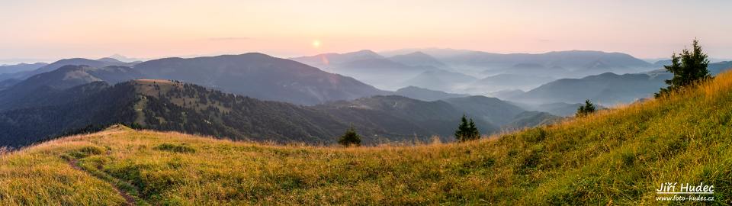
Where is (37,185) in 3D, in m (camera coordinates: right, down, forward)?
(-9.59, 2.39, 9.80)

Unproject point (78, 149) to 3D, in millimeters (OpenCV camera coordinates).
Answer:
(-14510, 2325, 16922)

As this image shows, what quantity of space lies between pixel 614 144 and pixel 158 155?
17.6 metres

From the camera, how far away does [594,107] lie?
33.9m

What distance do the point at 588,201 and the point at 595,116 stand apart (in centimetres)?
804

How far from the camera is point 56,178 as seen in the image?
1057 cm

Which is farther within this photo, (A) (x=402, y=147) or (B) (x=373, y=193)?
(A) (x=402, y=147)

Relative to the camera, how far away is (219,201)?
32.3ft

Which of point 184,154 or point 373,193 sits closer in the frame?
point 373,193

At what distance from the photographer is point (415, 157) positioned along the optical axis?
43.5 feet

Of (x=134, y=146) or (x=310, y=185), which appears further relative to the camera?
(x=134, y=146)

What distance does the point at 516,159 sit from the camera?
10.7 m

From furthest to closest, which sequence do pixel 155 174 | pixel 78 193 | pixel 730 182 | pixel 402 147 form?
pixel 402 147 > pixel 155 174 > pixel 78 193 > pixel 730 182

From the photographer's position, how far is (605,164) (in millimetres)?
7188

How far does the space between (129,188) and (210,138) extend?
13252mm

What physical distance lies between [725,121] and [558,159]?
3.49 m

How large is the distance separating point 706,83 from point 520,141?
18.0ft

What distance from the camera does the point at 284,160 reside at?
1497 centimetres

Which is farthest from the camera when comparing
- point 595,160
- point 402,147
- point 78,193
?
point 402,147

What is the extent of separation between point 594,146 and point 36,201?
48.8 ft

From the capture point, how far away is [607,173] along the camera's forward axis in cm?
653

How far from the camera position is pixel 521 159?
1050cm

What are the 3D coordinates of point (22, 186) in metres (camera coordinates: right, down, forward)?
(-9.94, 2.42, 9.71)
